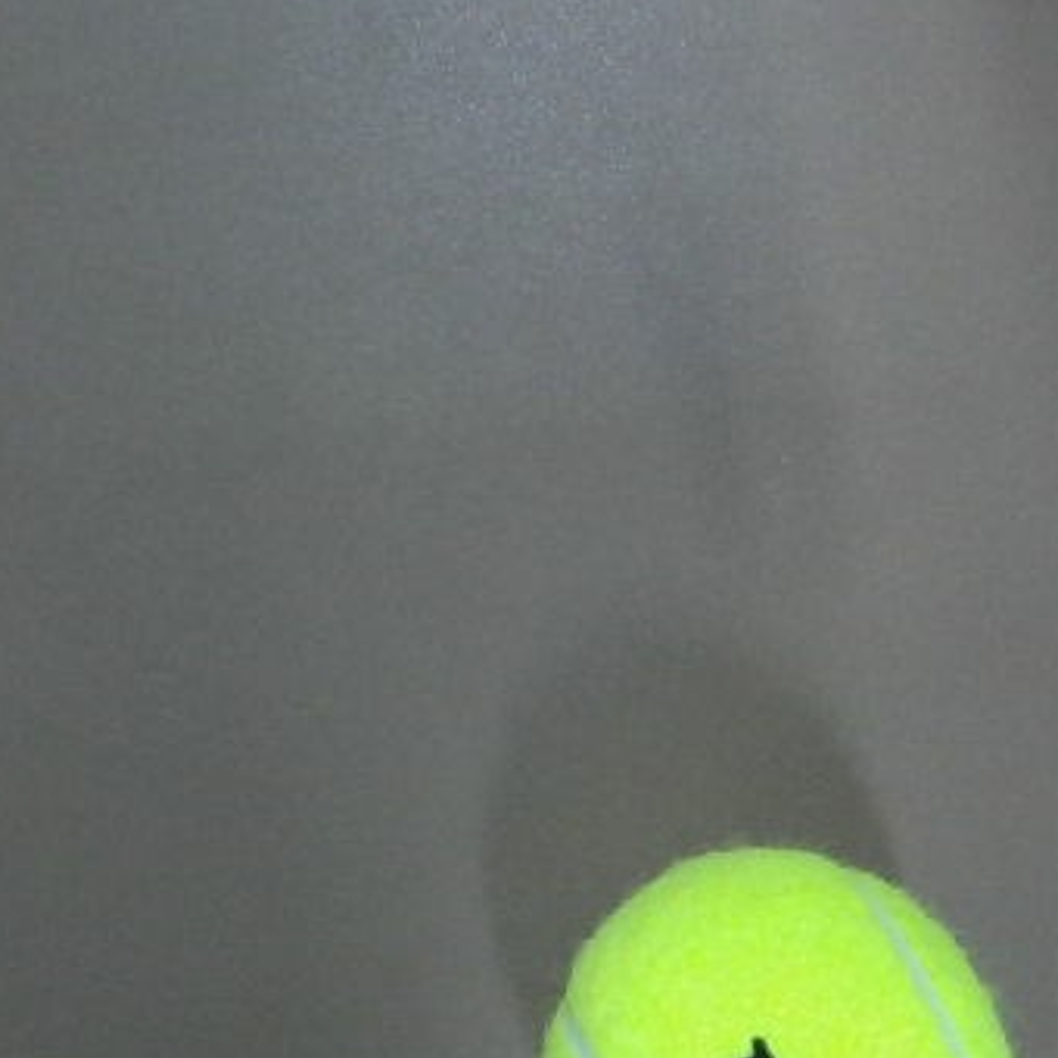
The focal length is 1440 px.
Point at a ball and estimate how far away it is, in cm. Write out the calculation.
Location: (785, 1000)
Edges: (567, 981), (981, 981)
Size in the image = 981 − 567 = 414 px
Actual size ≈ 5.9 cm
Depth = focal length × actual size / size in the image = 1440 × 5.9 / 414 = 20.5 cm
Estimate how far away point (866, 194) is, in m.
0.269
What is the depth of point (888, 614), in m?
0.256
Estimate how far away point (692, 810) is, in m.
0.249
